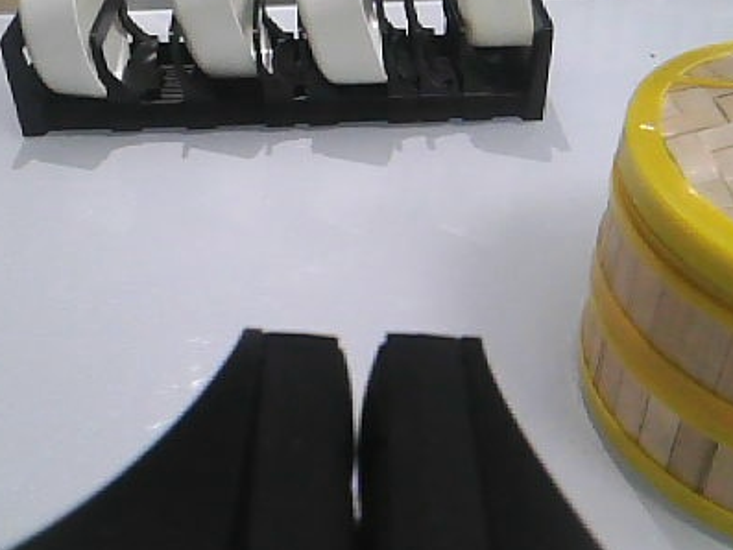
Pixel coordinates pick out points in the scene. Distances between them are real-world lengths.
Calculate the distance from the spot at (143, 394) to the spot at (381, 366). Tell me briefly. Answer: Best guess: 40.1cm.
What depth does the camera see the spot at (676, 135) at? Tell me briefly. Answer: Approximately 41.6cm.
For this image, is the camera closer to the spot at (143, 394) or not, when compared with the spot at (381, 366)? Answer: nope
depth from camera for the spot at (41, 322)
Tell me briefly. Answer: 53.5cm or so.
